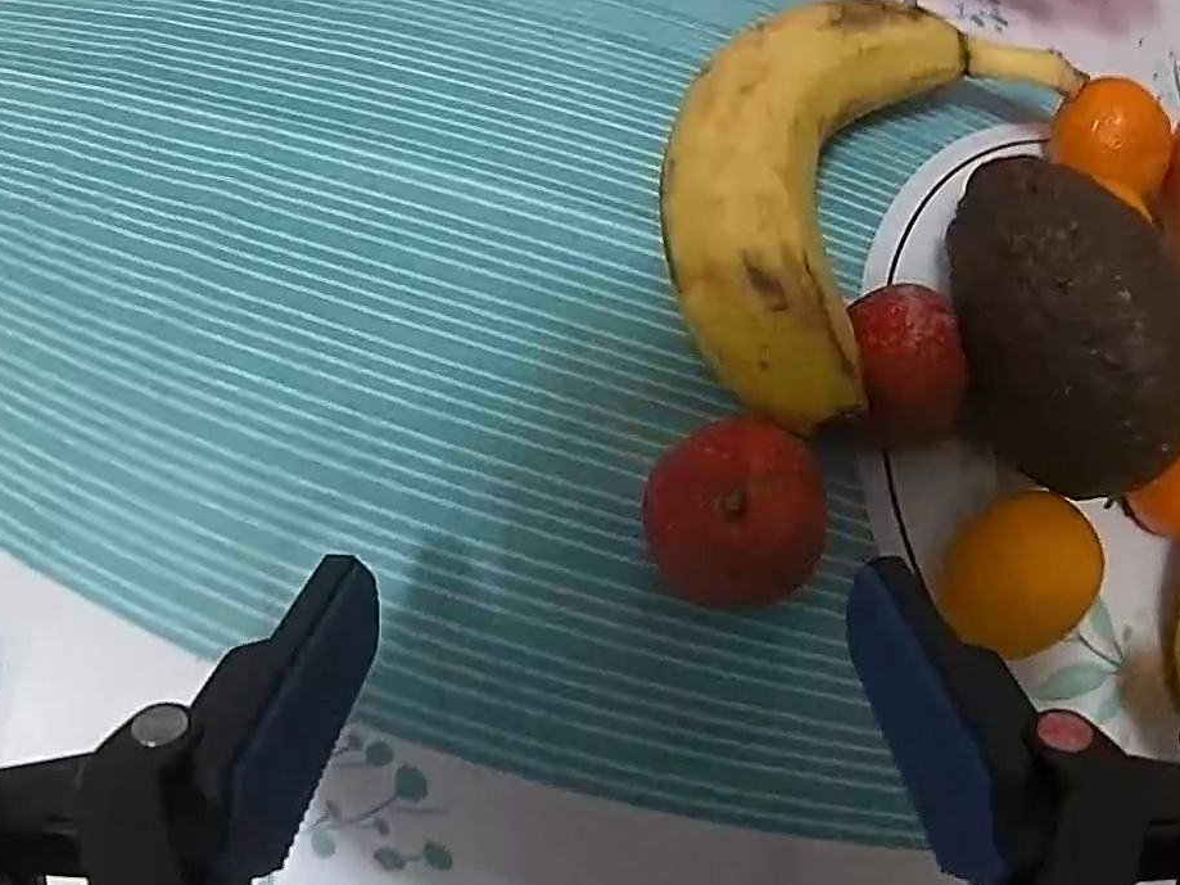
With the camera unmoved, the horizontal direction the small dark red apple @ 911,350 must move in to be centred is left.
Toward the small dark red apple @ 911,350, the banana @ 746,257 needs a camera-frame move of 3.1 centimetres right, 1.7 centimetres down and 0.3 centimetres back.
